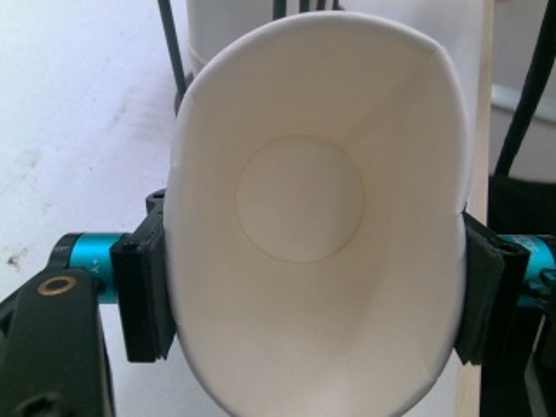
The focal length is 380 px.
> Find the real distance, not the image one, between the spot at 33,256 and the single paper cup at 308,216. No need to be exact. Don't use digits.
eighteen centimetres
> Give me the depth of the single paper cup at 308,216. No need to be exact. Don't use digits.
fifteen centimetres
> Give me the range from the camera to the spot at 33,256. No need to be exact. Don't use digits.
twenty-three centimetres
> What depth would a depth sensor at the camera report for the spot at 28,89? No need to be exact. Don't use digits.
thirty centimetres
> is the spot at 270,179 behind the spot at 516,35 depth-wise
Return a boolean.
false
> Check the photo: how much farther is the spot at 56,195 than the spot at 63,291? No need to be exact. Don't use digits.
eighteen centimetres
